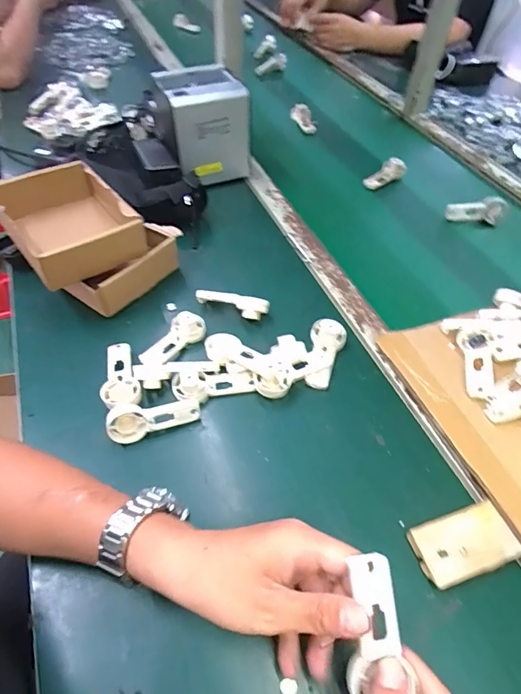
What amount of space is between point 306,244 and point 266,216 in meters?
0.090

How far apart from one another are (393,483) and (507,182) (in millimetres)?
697

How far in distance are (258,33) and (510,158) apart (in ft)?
3.384

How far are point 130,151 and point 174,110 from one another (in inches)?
6.72

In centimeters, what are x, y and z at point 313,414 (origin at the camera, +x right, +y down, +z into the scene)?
(5.8, 7.3, 46.5)

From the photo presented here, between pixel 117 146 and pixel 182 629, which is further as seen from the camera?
pixel 117 146

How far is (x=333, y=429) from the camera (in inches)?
18.02

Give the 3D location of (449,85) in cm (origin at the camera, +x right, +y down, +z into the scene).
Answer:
(49.8, -69.1, 113.3)

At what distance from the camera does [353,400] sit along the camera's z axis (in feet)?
1.579

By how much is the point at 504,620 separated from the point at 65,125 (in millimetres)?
969

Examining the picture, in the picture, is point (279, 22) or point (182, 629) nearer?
point (182, 629)

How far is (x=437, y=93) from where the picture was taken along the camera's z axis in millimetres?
1086

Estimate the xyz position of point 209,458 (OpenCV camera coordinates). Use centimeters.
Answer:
(-5.2, 11.3, 43.7)

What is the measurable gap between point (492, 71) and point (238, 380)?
4.019ft

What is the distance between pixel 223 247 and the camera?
0.649 meters

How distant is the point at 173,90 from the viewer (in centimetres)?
65.7

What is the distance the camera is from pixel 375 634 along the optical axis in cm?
26.7

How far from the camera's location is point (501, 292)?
555 mm

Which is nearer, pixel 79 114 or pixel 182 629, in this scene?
pixel 182 629

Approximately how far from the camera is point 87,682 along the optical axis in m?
0.324

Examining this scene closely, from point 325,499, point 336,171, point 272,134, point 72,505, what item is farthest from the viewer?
point 336,171

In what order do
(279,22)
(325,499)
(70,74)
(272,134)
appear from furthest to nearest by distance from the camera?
(279,22)
(70,74)
(272,134)
(325,499)

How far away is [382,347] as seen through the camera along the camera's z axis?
20.98 inches
